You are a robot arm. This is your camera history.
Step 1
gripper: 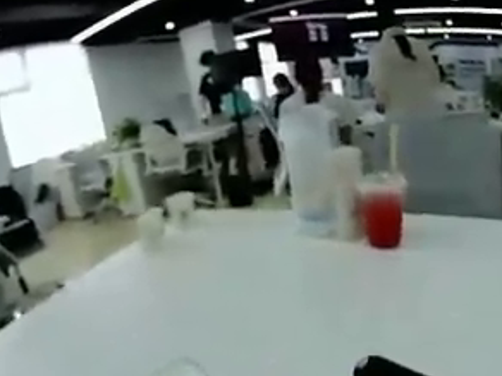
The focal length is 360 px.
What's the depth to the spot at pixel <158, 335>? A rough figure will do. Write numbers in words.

Forty-eight centimetres

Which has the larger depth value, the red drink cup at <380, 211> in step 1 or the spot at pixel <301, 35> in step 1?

The spot at pixel <301, 35> in step 1

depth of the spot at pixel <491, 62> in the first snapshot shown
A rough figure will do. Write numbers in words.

Four hundred sixty-three centimetres

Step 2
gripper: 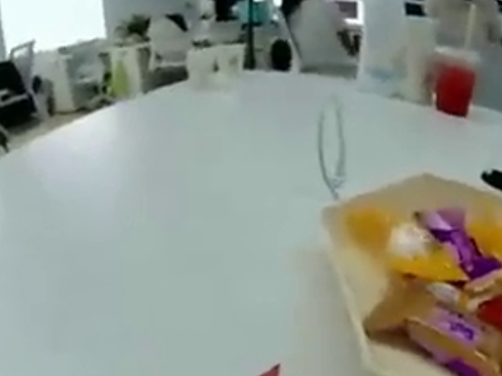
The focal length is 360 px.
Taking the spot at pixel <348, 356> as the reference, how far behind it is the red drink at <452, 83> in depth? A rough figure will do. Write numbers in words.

Forty-one centimetres

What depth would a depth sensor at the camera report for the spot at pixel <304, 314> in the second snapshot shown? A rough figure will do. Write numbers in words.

Eighteen centimetres

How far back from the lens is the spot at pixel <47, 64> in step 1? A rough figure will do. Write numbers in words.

Four hundred sixty-three centimetres

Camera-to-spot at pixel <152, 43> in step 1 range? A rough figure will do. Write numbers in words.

Six hundred twenty-five centimetres

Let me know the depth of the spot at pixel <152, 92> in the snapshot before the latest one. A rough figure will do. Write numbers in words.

Six hundred twenty-three centimetres

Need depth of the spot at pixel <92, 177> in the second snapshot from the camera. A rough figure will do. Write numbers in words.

Thirty-six centimetres

